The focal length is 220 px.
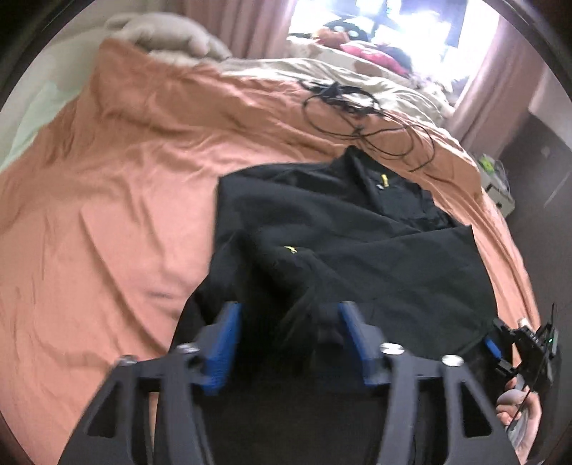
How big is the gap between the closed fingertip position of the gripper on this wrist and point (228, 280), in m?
0.108

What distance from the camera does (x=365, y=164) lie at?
16.84 inches

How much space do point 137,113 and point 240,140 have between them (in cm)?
28.5

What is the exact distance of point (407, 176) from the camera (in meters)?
0.468

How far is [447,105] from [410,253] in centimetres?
157.8

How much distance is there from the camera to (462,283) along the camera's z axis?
0.295m

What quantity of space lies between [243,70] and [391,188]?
0.644 meters

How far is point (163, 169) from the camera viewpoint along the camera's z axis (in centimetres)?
33.3

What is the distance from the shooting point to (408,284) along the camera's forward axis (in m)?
0.276

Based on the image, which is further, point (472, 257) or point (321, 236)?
point (472, 257)

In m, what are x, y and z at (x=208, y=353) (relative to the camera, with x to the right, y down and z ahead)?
(-0.029, 0.039, 0.072)

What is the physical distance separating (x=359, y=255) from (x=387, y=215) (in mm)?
132

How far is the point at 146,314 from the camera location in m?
0.196

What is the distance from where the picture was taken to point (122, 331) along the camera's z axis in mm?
177

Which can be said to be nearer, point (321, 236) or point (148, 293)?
point (148, 293)

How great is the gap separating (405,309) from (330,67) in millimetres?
1033

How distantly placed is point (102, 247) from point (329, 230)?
1.042 ft

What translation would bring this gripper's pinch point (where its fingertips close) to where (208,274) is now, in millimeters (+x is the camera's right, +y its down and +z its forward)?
(-85, -7, 98)

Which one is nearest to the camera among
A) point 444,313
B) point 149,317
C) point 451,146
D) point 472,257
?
point 149,317

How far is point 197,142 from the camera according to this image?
38.6cm

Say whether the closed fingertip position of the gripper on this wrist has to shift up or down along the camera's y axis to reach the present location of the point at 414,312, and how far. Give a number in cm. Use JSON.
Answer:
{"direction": "down", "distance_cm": 5.1}

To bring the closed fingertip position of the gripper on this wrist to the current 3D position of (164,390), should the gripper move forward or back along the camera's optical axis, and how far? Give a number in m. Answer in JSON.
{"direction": "back", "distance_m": 0.079}

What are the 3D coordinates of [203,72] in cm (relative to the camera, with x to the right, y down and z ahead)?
(-22.6, -47.9, 42.3)

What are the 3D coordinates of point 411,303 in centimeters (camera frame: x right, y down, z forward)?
(17.0, 7.4, 26.2)

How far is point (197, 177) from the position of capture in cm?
33.8

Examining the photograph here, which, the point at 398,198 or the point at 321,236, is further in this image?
the point at 398,198

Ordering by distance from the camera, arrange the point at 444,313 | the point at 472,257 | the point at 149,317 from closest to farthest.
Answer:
the point at 149,317, the point at 444,313, the point at 472,257
